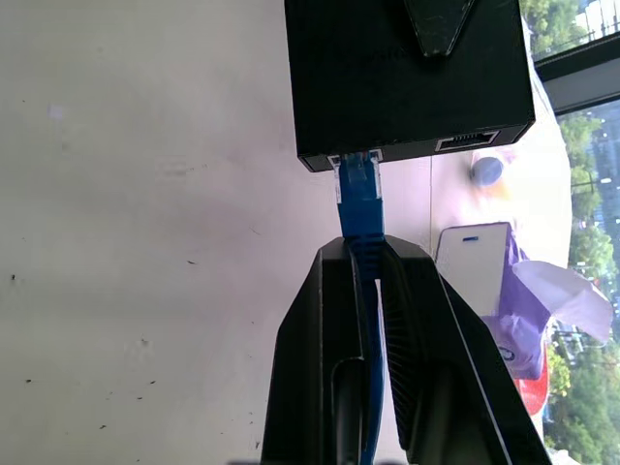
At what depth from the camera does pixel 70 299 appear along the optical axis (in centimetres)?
12.1

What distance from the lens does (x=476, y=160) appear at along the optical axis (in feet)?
1.384

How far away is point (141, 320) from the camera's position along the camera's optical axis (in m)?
0.138

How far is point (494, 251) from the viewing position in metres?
0.308

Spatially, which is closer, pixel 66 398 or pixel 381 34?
pixel 381 34

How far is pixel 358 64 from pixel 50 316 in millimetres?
115

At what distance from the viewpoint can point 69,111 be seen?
0.408 ft

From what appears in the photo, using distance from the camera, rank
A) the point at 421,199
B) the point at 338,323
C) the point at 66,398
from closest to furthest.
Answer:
the point at 338,323 → the point at 66,398 → the point at 421,199

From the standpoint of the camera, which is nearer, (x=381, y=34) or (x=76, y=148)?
(x=381, y=34)

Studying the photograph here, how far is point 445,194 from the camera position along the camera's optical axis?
0.357m

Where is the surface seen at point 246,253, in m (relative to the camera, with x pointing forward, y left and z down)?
(0.176, 0.027, 0.010)

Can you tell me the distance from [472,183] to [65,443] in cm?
42.9

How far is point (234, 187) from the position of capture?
0.568ft

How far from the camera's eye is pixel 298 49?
0.087 meters

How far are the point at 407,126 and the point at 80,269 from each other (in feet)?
0.360

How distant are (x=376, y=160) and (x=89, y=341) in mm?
108

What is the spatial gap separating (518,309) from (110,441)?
283mm

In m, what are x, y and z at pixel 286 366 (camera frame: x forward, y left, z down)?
(0.062, 0.003, 0.022)

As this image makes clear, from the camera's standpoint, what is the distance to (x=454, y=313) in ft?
0.224

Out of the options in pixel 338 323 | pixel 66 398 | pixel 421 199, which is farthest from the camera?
pixel 421 199

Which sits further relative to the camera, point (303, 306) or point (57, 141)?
point (57, 141)

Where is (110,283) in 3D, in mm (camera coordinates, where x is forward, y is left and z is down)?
(131, 67, 18)

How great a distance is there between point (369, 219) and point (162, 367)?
10.0 centimetres
